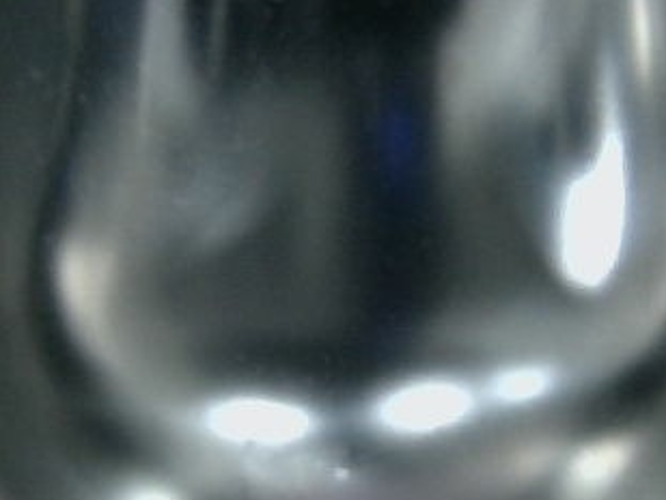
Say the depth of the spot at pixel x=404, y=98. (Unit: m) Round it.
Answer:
0.12
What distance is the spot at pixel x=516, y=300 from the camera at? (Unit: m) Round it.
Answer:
0.12
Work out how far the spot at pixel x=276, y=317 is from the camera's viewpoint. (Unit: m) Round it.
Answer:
0.11
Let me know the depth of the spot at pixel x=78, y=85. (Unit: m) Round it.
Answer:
0.11
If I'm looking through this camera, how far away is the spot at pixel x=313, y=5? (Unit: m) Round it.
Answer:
0.11
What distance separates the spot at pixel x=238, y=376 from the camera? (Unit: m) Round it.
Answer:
0.11
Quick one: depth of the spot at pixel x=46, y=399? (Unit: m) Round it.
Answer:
0.11
